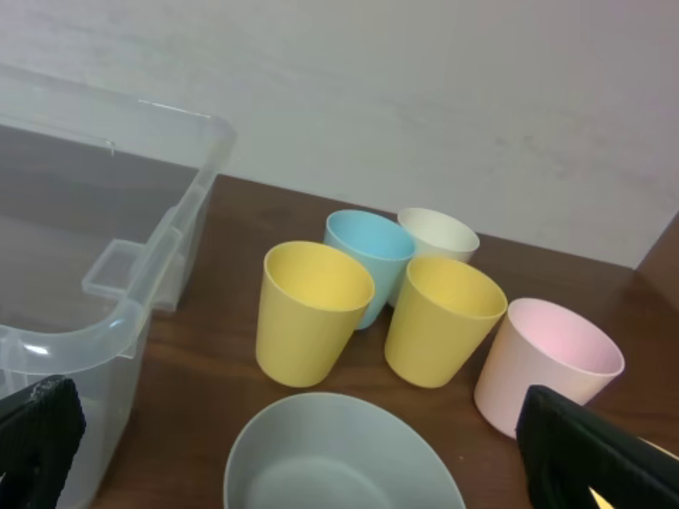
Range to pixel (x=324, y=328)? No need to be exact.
The depth is 0.29m.
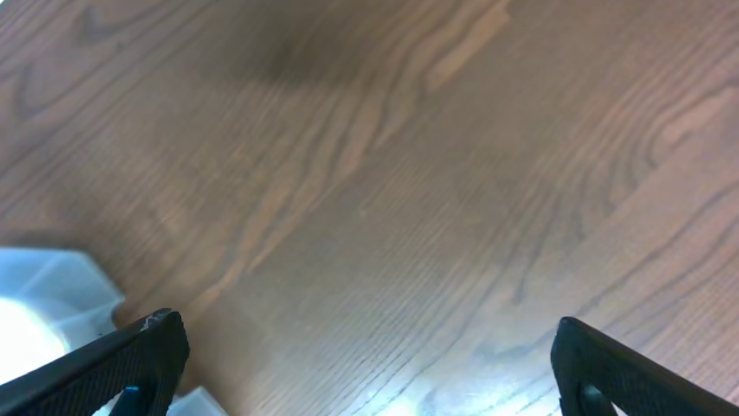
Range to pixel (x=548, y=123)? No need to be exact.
The depth is 0.33m.
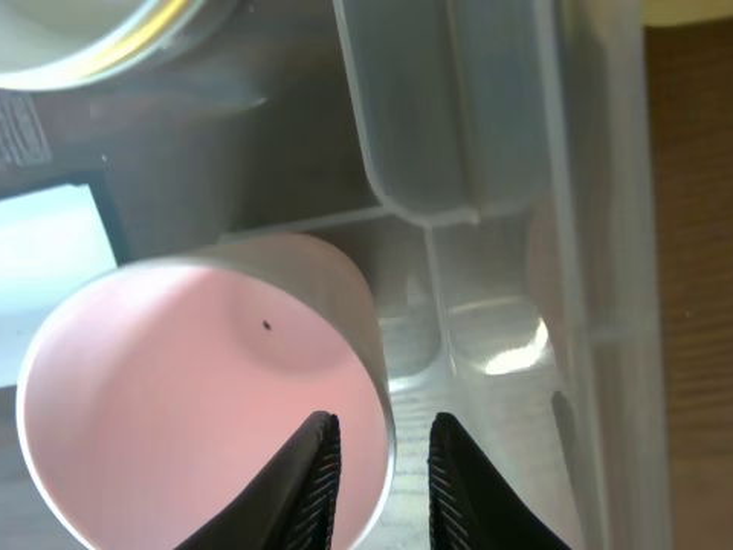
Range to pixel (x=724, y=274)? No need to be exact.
The depth is 0.18m.
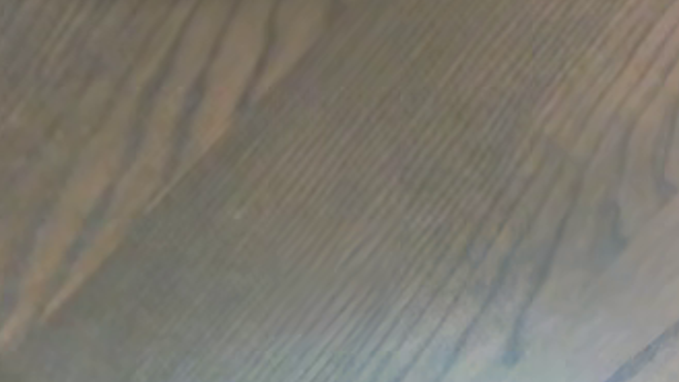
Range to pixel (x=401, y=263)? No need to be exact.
The depth is 0.33m.
